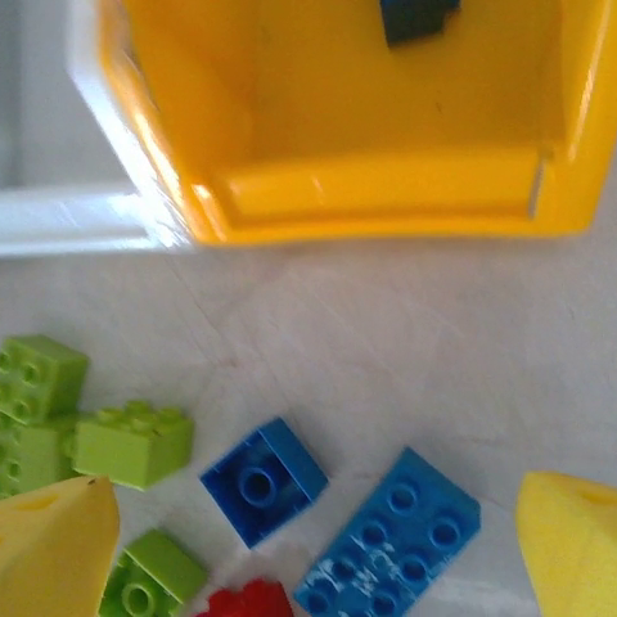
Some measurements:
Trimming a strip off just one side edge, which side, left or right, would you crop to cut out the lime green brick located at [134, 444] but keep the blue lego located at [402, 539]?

left

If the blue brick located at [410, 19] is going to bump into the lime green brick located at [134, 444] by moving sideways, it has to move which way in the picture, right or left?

left

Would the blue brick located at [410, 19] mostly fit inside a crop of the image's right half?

yes

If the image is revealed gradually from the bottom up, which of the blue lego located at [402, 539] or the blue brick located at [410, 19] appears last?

the blue brick

